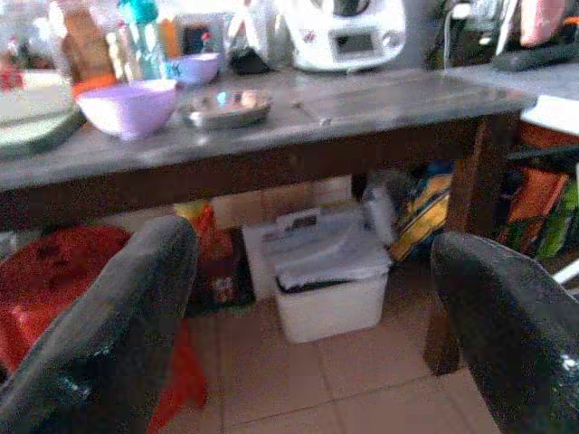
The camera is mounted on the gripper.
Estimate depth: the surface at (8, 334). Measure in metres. 0.653 metres
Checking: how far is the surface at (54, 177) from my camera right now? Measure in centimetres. 46.6 centimetres
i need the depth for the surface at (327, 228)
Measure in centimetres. 110.0 centimetres
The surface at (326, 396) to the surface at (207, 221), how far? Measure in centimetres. 59.4 centimetres
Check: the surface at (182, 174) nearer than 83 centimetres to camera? yes
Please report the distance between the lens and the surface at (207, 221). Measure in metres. 1.125 metres
